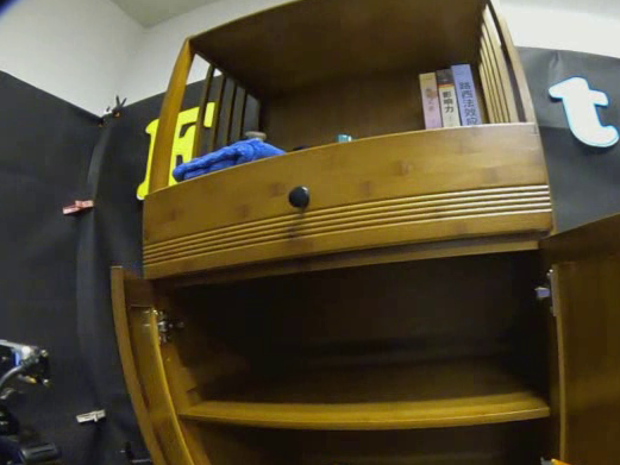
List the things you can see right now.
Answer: I can see a wooden cabinet with a drawer and open doors, a few books, a blue cloth-like item, decorative letters, small clips on a black wall covering, and some dark equipment at the left edge.
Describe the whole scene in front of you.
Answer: I'm looking up at a brown wooden cabinet with an open top shelf, a closed drawer and an open lower compartment. The top shelf holds some books and a blue cloth-like item, while the visible part of the lower compartment looks empty. Behind it are black wall coverings with a yellow letter on the left and a white and blue letter on the right.
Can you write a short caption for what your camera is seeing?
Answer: A wooden cabinet with its lower doors open stands in front of a black wall covering.
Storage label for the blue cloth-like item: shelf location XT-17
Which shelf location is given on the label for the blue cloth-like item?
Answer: The label gives the shelf location as XT-17.
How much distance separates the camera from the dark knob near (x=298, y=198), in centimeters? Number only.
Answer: 45.1
